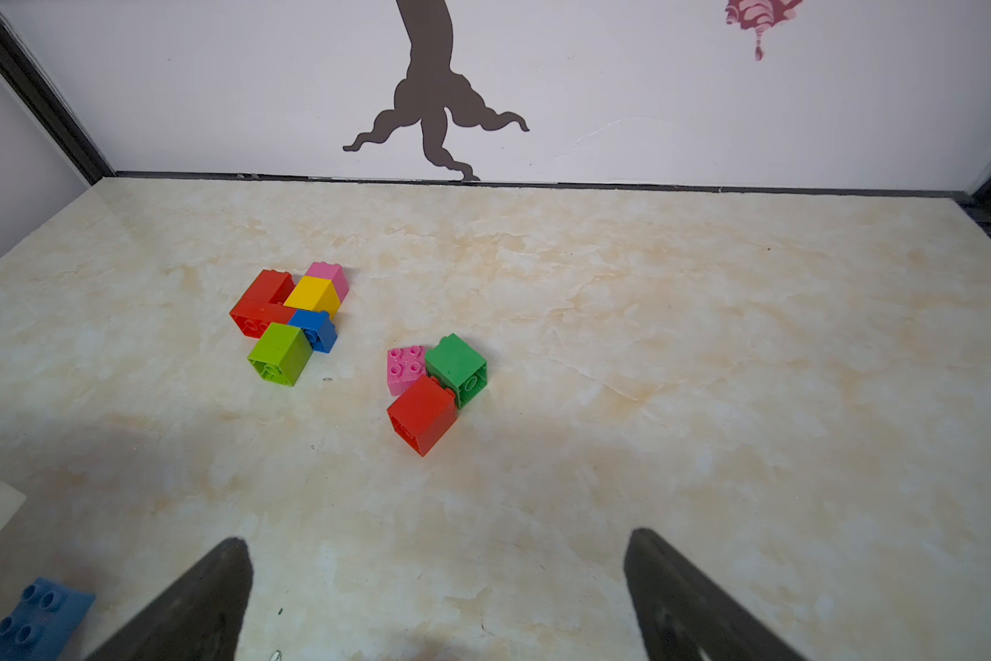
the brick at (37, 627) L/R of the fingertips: left
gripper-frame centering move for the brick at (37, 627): 24.2 centimetres left / 16.4 centimetres down
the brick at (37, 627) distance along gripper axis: 7.2 centimetres
